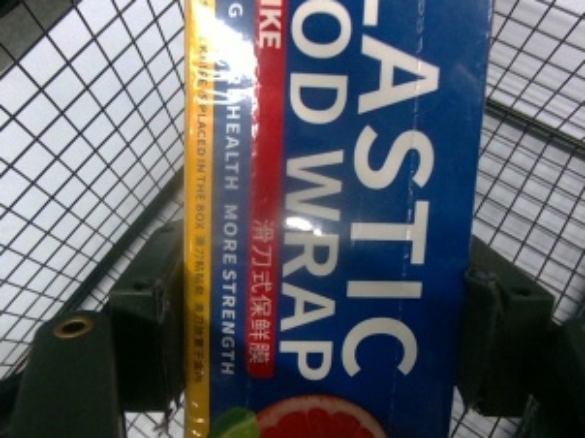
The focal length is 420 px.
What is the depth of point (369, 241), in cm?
6.9
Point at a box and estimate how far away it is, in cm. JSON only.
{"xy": [338, 84], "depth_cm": 6.8}
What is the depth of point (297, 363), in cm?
7.0
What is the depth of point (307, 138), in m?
0.068
